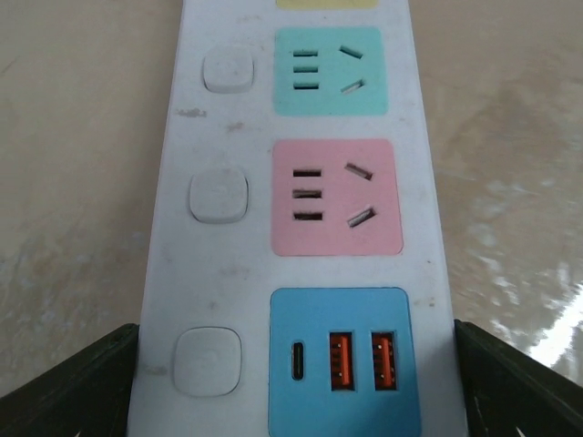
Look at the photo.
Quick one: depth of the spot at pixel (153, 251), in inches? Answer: about 3.6in
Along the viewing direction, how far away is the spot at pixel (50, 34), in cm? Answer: about 19.5cm
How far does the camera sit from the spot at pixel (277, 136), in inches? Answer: about 3.9in
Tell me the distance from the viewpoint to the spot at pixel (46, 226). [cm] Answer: about 17.2cm
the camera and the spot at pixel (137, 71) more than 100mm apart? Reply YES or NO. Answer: YES
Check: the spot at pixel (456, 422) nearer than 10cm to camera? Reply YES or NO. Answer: YES
